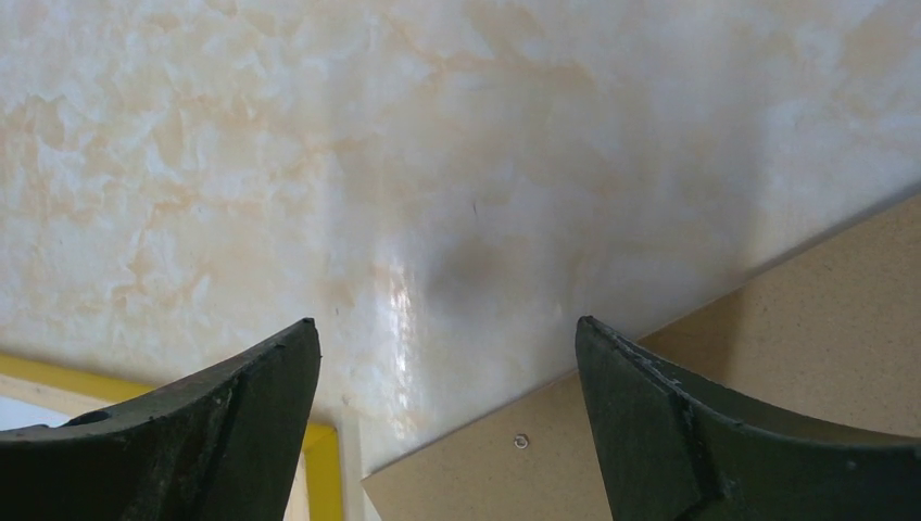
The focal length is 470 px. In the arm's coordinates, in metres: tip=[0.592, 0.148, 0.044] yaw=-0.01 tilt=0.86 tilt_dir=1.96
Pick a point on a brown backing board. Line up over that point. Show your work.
Brown backing board: at (807, 339)
Spot straight below the gripper: (470, 317)
Gap right in the image ≈ 0.099 m
Gap up in the image ≈ 0.003 m
Image right, in the arm's axes = (cos(yaw), sin(yaw)) = (cos(-0.01), sin(-0.01)) = (1.000, -0.010)
Image up, in the arm's axes = (-sin(yaw), cos(yaw)) = (0.010, 1.000)
Move = gap right × image right + gap up × image up = 0.099 × (1.000, -0.010) + 0.003 × (0.010, 1.000) = (0.099, 0.002) m
New position = tip + move = (0.592, 0.148) + (0.099, 0.002) = (0.691, 0.150) m
Length of the move = √(0.099² + 0.002²) = 0.099 m
Lined up already (within 0.02 m)? 0.099 ≥ 0.02, so no
